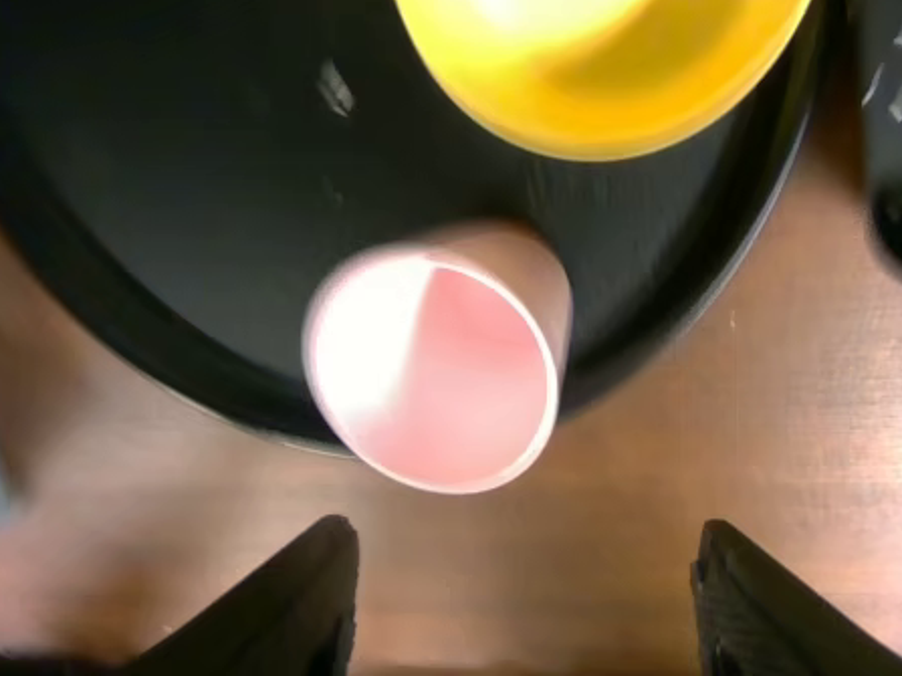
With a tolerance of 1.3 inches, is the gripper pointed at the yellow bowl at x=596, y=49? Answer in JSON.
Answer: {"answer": false}
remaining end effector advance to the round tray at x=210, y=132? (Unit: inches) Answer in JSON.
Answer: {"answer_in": 8.5}
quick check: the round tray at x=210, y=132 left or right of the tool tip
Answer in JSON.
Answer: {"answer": "left"}
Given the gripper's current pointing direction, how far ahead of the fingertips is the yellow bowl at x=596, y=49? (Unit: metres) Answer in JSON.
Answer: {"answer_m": 0.170}
